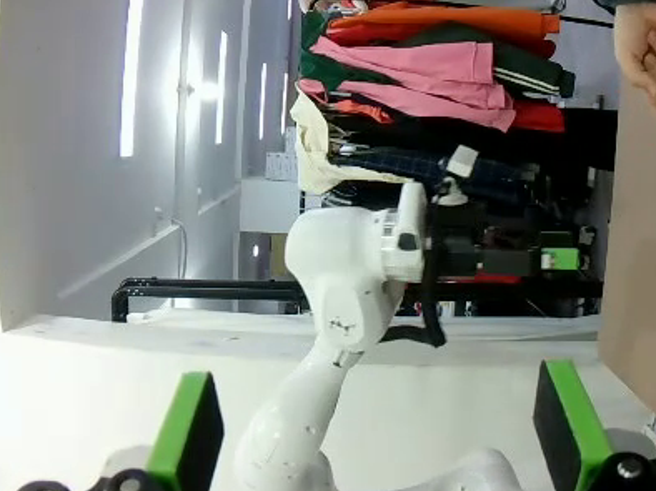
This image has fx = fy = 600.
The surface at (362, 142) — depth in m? Depth: 1.92 meters.
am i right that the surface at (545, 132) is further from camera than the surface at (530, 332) no
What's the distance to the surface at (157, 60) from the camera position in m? 3.28 meters, roughly.
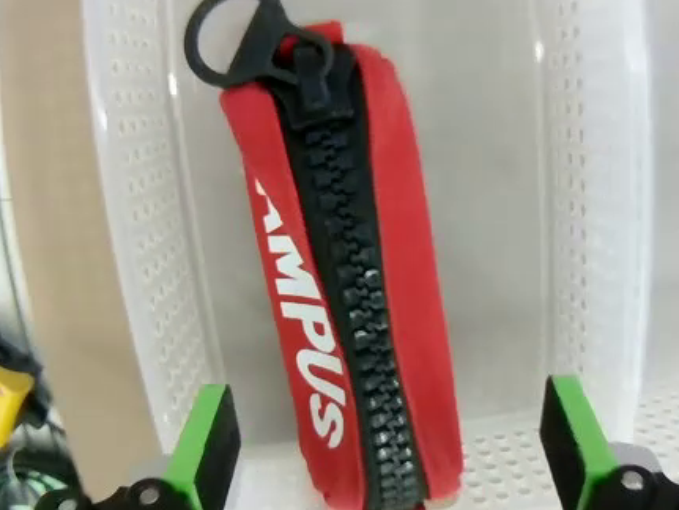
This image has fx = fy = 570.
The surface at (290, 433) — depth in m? Depth: 0.32 meters.
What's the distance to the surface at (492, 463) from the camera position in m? 0.29 meters, roughly.
